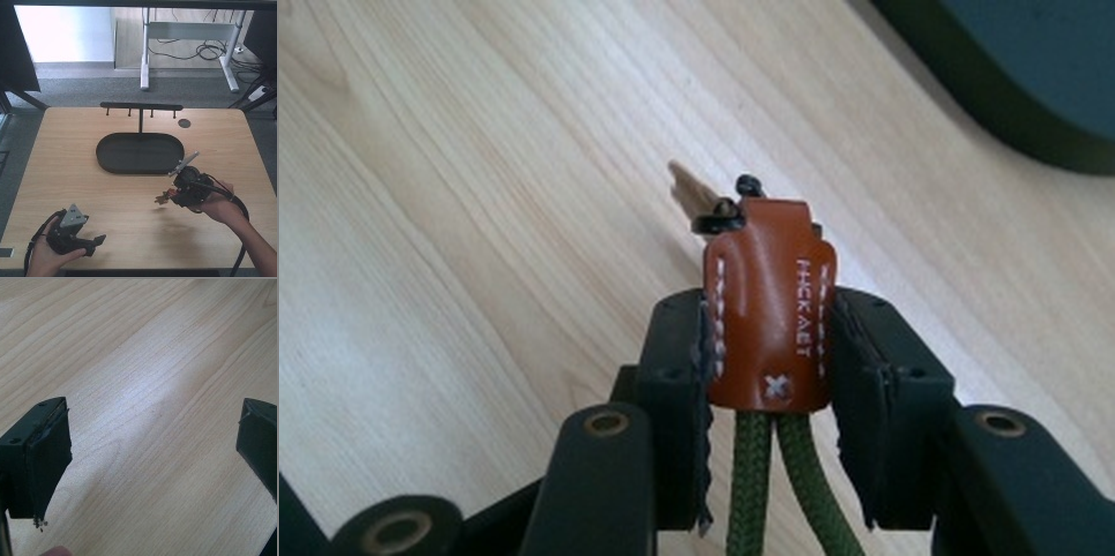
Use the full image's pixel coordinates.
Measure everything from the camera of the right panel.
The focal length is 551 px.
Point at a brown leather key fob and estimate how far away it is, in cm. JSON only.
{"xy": [767, 314], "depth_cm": 9.6}
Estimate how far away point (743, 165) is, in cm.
21.1
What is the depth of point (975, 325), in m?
0.21
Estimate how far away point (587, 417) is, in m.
0.07
